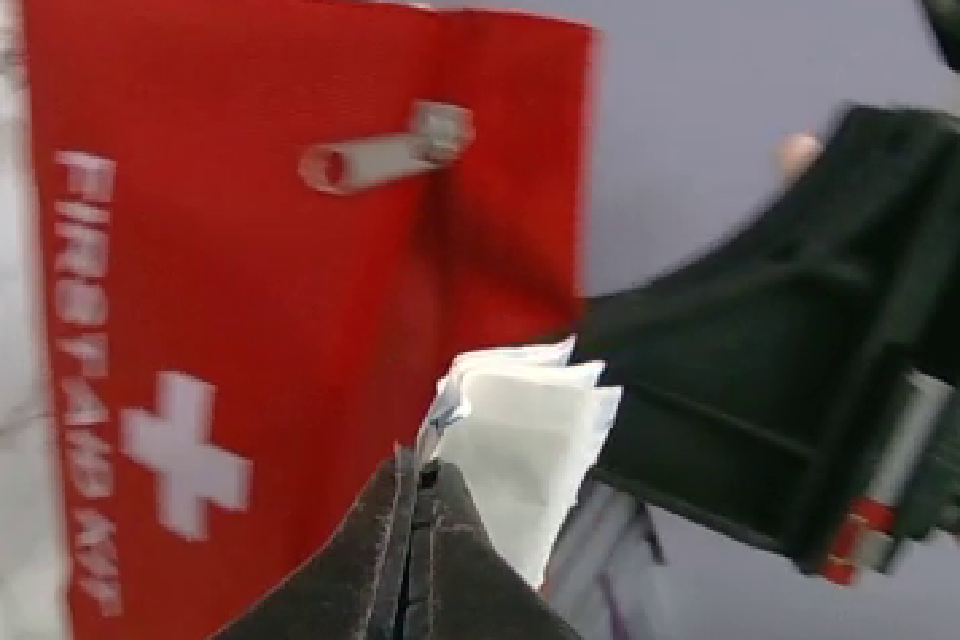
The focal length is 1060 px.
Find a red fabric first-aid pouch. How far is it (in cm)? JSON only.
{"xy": [310, 194], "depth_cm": 20.5}
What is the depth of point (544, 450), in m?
0.152
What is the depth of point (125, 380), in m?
0.226
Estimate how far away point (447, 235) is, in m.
0.220
